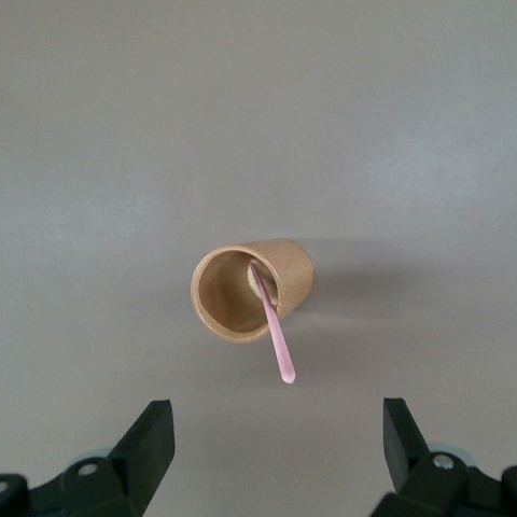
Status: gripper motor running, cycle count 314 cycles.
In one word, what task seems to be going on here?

Grasping

What's the forward offset of the spot at (274, 335) from the fingertips along the tool axis?

~149 millimetres

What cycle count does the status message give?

The status message gives a cycle count of 314 cycles.

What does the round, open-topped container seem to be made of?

Wood or bamboo

sideways offset the spot at (274, 335) vs gripper

11 millimetres to the left

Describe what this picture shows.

A light brown cup with a slim pink utensil in it sits on a plain grey surface, with two dark gripper fingers at the bottom of the view.

